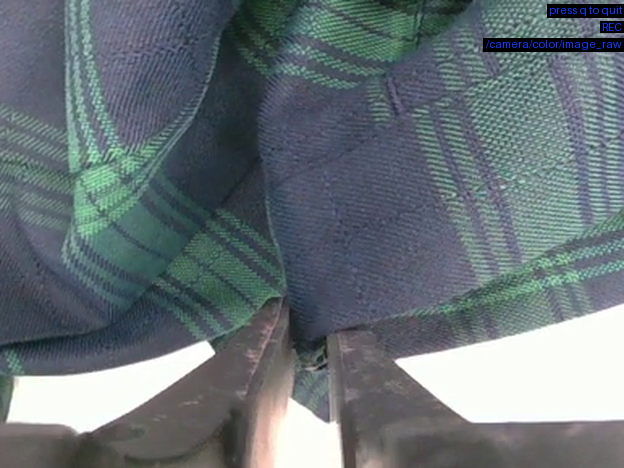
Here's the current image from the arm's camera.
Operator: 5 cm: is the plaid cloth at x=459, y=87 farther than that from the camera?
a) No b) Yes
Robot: b
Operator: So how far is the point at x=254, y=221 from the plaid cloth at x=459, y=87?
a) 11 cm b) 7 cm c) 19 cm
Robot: b
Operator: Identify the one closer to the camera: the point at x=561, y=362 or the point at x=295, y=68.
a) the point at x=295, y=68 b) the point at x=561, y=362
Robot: a
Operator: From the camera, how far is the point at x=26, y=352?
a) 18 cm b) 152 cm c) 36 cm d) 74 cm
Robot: a
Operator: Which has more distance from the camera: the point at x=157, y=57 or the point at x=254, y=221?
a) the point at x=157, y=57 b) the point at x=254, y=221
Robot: b
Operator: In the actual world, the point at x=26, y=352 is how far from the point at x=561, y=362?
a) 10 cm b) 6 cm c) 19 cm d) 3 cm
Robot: c
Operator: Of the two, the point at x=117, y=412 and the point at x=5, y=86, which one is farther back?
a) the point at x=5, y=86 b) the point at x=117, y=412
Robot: b
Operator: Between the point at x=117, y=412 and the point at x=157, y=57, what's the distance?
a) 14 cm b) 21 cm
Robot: a
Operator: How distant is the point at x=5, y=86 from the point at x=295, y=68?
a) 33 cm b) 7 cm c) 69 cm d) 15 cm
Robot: b
